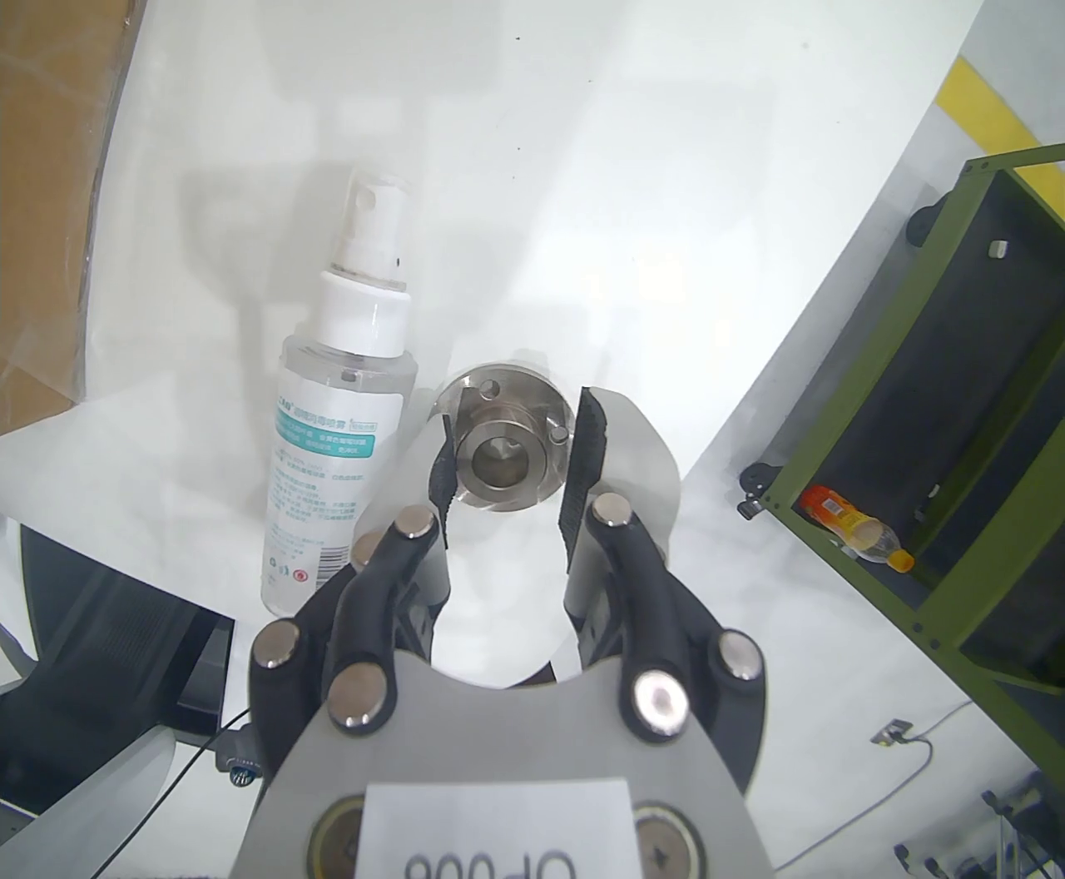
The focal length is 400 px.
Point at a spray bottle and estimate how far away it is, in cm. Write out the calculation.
Pixel: (345, 379)
Edges: (278, 389), (405, 403)
Size in pixels = sqrt((405 - 278)^2 + (403 - 389)^2) = 128 px
Real size: about 3.6 cm
Depth = focal length * real size / size in pixels = 400 * 3.6 / 128 = 11.2 cm
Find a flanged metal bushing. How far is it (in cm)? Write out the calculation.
Pixel: (512, 425)
Edges: (489, 364), (528, 506)
Size in pixels = sqrt((528 - 489)^2 + (506 - 364)^2) = 147 px
Real size: about 4.8 cm
Depth = focal length * real size / size in pixels = 400 * 4.8 / 147 = 13.1 cm
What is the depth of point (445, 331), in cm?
13.7
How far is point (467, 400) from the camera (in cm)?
13.4
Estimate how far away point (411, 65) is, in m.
0.110
